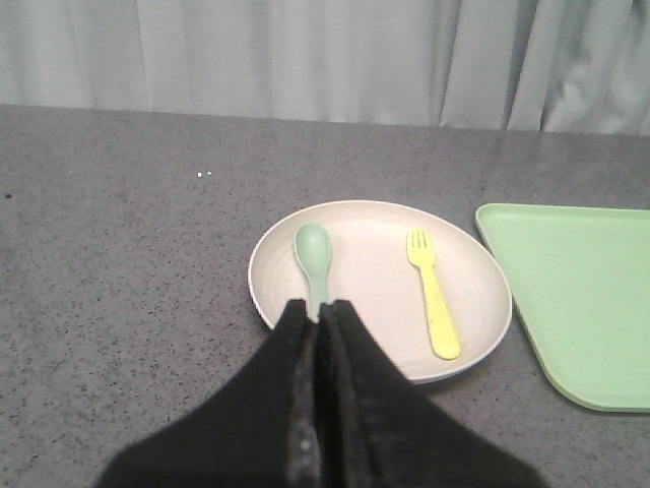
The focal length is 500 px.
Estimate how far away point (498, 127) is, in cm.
78.5
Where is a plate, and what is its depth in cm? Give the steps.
Pixel: (373, 275)
Edges: (262, 237), (506, 329)
Size in pixels = sqrt((506 - 262)^2 + (329 - 237)^2) = 261 px
Actual size: about 22.3 cm
Depth = focal length * actual size / size in pixels = 500 * 22.3 / 261 = 42.7 cm
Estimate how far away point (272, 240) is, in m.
0.47
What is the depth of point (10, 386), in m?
0.35
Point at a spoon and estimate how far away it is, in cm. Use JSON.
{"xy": [312, 246], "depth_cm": 47.4}
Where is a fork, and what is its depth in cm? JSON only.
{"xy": [443, 336], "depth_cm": 40.3}
